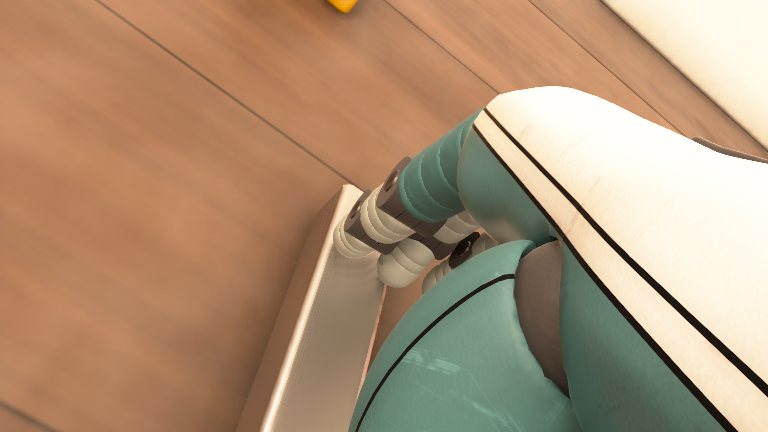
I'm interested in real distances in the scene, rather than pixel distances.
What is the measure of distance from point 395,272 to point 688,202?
0.149 m

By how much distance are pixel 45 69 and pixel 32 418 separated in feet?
0.371

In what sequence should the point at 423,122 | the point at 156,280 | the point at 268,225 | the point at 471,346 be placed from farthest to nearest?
the point at 423,122, the point at 268,225, the point at 156,280, the point at 471,346

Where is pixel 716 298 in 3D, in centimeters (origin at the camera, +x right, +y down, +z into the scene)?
(3.1, 0.8, 6.5)

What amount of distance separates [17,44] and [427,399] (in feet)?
0.640

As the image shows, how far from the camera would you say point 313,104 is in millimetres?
295

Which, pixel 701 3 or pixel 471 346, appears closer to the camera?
pixel 471 346

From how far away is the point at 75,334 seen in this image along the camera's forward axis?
0.605 ft

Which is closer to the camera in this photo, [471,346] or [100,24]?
[471,346]

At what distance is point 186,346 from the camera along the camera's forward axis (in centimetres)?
20.1

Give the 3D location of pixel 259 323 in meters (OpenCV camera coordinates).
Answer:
(-0.039, 0.034, 0.220)

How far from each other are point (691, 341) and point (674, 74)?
2.008 ft

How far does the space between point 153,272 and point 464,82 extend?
0.226 m

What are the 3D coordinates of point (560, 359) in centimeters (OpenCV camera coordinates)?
(2.2, 1.8, 8.6)

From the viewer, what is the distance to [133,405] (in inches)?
7.22

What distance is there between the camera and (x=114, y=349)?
0.618 feet

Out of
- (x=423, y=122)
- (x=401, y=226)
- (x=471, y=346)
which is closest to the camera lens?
(x=471, y=346)

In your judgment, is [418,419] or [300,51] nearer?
[418,419]

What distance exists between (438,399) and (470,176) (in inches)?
1.81

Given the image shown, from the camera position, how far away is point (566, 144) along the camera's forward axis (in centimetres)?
10.2

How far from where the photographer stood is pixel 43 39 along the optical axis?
0.230 meters

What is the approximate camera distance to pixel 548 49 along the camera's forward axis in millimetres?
478

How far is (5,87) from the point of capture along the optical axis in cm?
21.2
